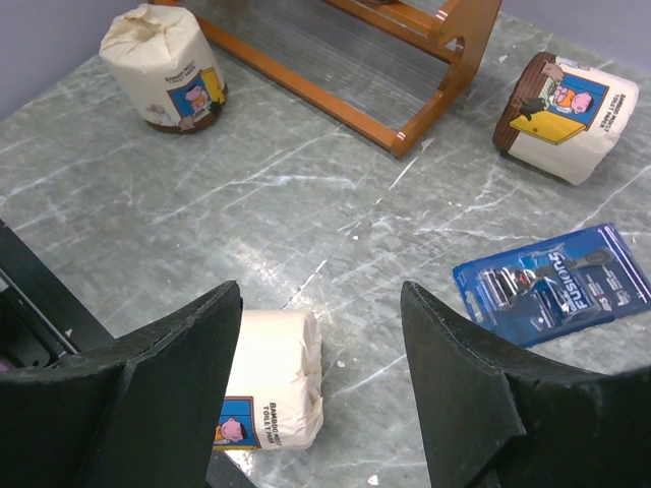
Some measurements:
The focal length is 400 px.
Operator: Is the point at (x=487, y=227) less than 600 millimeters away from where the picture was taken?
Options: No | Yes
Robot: Yes
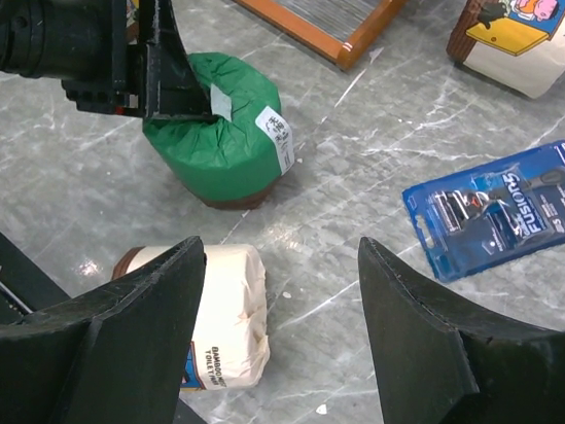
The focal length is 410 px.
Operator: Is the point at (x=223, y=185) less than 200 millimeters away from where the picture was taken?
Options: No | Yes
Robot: No
